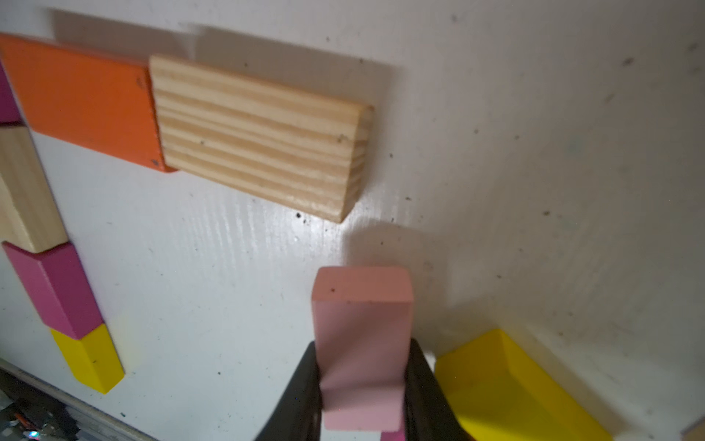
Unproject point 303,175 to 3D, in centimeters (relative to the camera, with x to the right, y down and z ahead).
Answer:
(-1.5, -1.1, 6.9)

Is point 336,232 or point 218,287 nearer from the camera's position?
point 336,232

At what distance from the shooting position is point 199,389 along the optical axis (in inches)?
5.99

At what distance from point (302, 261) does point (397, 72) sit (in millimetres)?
67

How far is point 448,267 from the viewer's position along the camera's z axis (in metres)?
0.080

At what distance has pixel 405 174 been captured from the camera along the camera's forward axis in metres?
0.073

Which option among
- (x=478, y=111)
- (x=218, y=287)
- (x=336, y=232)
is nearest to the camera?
(x=478, y=111)

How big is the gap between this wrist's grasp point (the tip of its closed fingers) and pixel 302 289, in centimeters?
3.3

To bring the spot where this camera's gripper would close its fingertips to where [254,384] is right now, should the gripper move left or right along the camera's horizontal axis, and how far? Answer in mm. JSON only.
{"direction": "left", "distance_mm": 57}

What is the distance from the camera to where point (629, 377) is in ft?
0.258

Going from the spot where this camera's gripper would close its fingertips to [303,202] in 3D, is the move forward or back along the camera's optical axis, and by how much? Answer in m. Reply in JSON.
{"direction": "back", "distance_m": 0.024}

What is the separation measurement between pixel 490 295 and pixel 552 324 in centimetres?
2.1

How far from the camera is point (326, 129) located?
0.201 feet

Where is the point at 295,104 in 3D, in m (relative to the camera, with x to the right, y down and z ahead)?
(-0.015, -0.026, 0.061)

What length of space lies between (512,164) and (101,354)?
250mm

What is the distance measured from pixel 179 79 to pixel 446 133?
0.073 m

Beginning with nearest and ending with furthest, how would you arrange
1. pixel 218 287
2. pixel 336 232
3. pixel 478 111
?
pixel 478 111
pixel 336 232
pixel 218 287

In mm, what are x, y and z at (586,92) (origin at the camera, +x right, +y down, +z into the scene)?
(52, -27, 56)

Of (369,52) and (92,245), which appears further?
(92,245)

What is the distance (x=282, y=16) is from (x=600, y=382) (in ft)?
0.471

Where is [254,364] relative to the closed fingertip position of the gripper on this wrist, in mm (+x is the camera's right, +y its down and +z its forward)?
(-54, 20, 32)

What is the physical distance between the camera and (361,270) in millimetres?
80

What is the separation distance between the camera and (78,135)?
3.23 inches

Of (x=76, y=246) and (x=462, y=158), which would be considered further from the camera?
(x=76, y=246)

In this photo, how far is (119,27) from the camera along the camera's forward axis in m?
0.078

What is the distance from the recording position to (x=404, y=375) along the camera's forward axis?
82mm

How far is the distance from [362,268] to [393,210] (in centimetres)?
2.0
